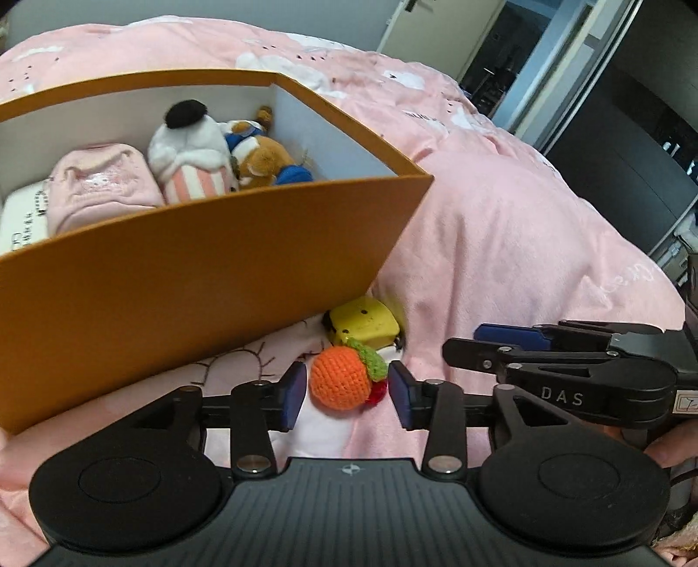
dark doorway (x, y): [518, 52]
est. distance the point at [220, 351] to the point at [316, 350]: 0.069 meters.
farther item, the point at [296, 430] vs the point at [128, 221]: The point at [296, 430].
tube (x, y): Tube not found.
